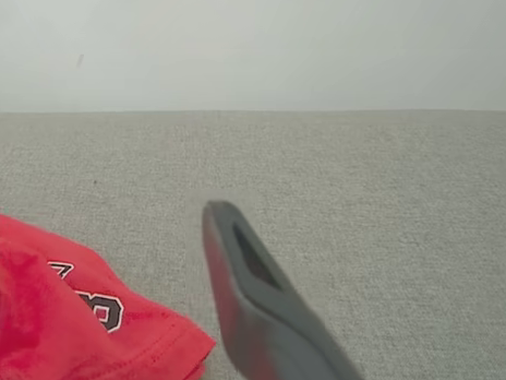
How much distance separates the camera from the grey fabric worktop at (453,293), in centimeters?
28.7 cm
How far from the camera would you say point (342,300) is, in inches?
10.8 in
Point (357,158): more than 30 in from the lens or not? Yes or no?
no
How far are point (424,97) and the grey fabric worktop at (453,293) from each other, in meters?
0.362 m
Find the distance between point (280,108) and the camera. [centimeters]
60.2 cm
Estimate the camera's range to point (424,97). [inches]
24.0 in
